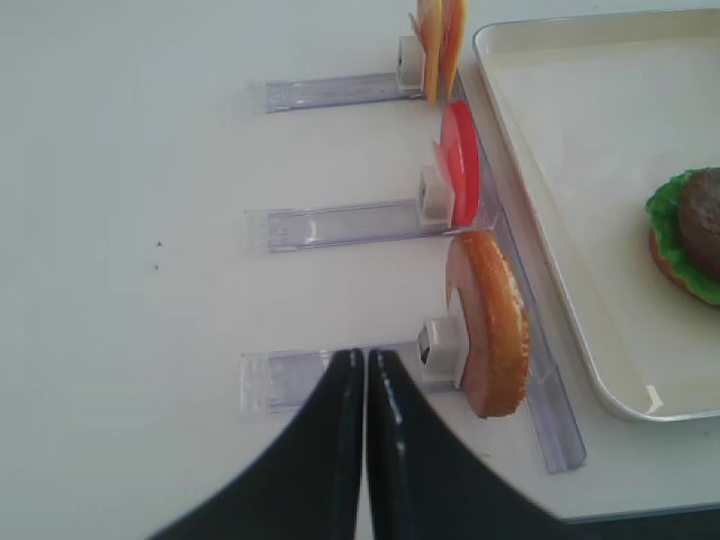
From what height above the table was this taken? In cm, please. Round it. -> 31 centimeters
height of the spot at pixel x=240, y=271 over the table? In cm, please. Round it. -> 0 centimeters
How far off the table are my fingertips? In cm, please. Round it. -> 20 centimeters
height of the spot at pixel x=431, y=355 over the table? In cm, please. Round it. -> 4 centimeters
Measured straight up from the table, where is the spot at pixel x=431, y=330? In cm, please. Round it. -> 4 centimeters
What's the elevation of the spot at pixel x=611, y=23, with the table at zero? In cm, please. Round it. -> 2 centimeters
